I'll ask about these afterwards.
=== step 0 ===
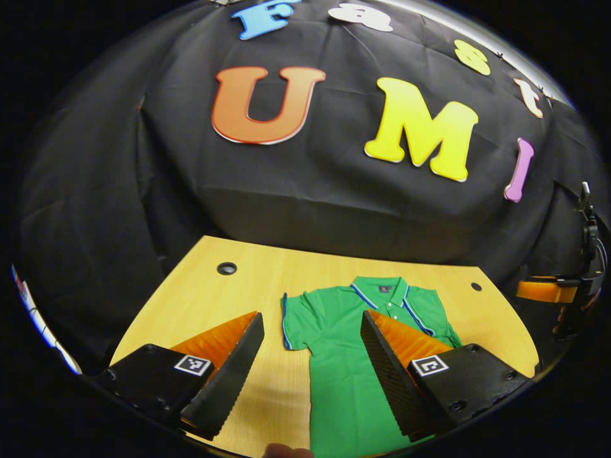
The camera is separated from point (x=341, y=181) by 51.8 cm.
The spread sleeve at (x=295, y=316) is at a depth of 37.7 cm.
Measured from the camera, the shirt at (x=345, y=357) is 28.9 cm away.
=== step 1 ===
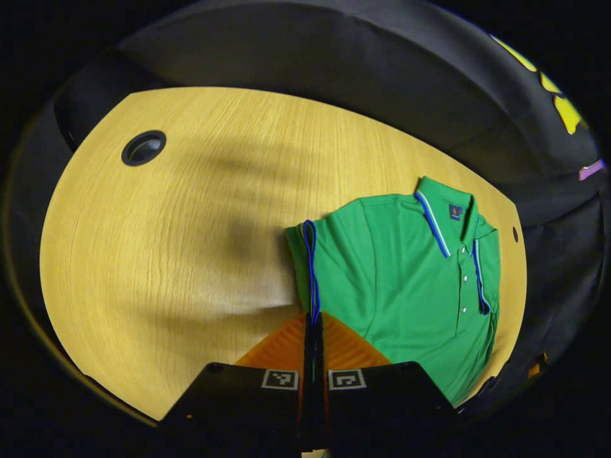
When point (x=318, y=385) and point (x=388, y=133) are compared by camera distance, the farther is point (x=388, y=133).
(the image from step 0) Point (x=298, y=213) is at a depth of 56.7 cm.
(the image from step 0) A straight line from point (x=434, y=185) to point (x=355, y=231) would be 28.0 cm long.
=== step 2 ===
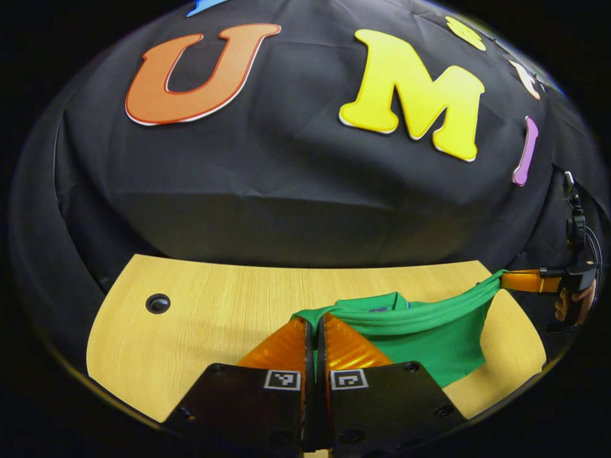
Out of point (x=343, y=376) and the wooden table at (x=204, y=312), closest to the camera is point (x=343, y=376).
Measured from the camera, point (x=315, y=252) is 43.5 cm away.
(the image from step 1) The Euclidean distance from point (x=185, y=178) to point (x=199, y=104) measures 13.0 cm.
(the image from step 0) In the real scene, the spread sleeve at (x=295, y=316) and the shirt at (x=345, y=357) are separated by 13.7 cm, point to point.
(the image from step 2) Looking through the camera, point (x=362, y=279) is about 43.6 cm away.
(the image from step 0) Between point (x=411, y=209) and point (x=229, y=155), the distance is 53.9 cm.
